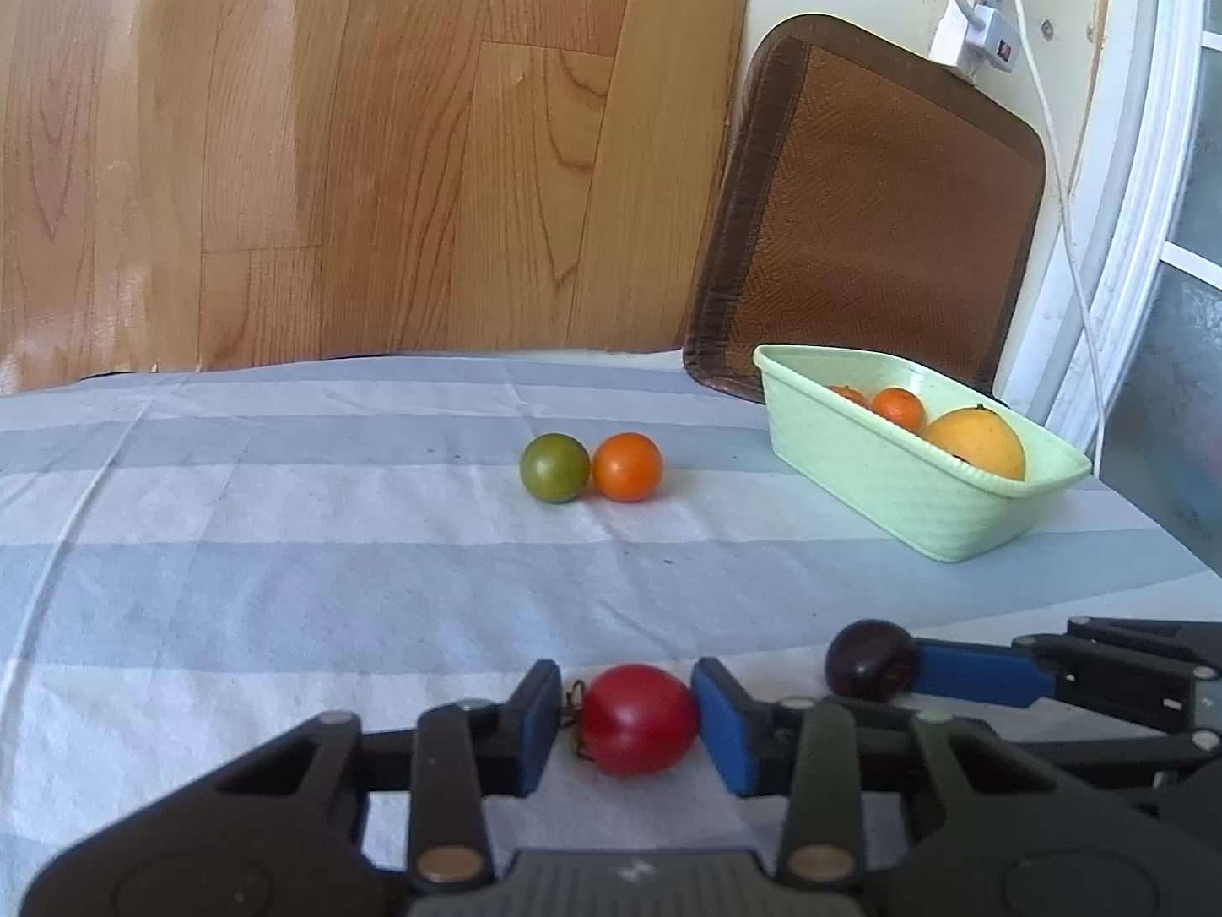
the on-screen vertical direction for getting the orange tomato located at column 626, row 465 to the red tomato located at column 638, row 719 is down
The answer for where the red tomato located at column 638, row 719 is vertically in the image relative to the green tomato located at column 553, row 468 is down.
Pushing the red tomato located at column 638, row 719 to the orange tomato located at column 626, row 465 moves it, in depth from the camera, farther
